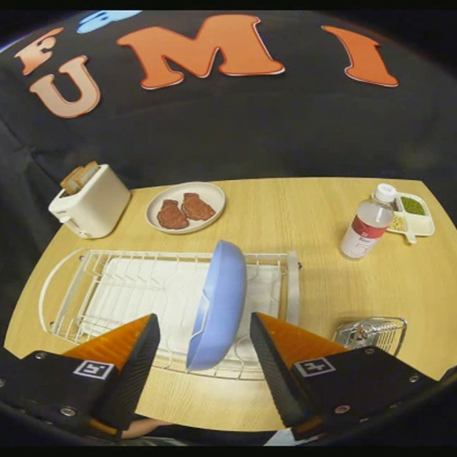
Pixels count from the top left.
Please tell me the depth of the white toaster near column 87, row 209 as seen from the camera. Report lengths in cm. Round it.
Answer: Approximately 47 cm.
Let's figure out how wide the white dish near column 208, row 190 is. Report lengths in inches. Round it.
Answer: Approximately 7 in.
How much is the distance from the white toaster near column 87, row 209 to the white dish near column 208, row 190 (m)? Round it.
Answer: Approximately 0.29 m.
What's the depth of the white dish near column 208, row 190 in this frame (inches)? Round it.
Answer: Approximately 22 in.
